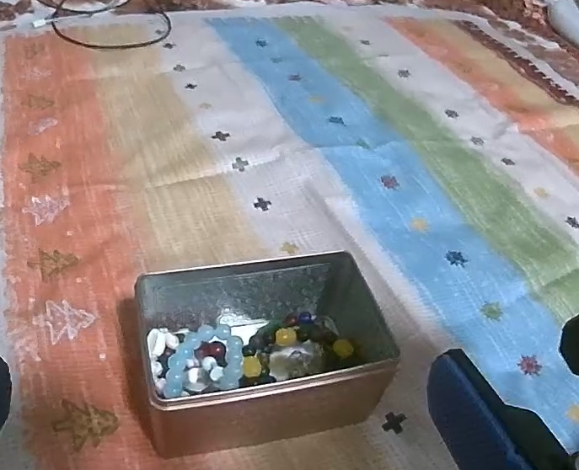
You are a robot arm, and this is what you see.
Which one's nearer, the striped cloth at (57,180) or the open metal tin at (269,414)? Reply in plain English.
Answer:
The open metal tin is nearer.
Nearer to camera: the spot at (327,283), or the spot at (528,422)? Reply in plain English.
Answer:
It looks like the spot at (528,422) is nearer.
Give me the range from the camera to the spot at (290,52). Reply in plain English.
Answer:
The spot at (290,52) sits about 72.3 cm away.
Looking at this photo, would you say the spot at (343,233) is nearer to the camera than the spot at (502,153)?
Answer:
yes
